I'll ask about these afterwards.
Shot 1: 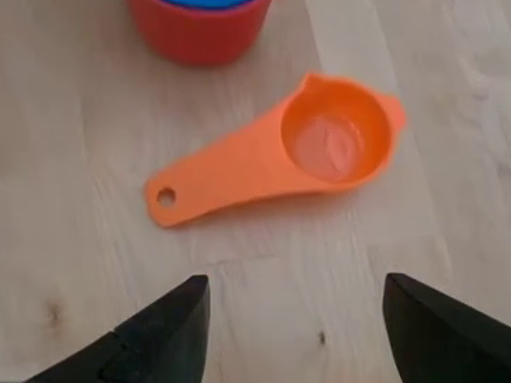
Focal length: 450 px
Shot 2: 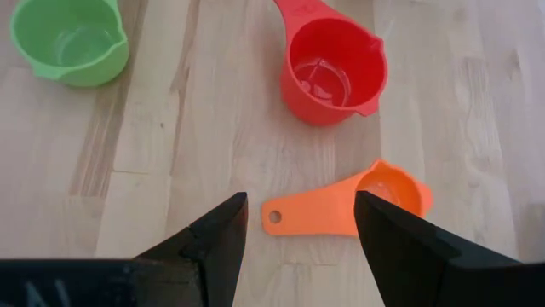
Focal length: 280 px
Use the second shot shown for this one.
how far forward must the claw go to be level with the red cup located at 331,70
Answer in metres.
0.18m.
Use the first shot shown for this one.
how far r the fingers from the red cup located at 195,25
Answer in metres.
0.16m.
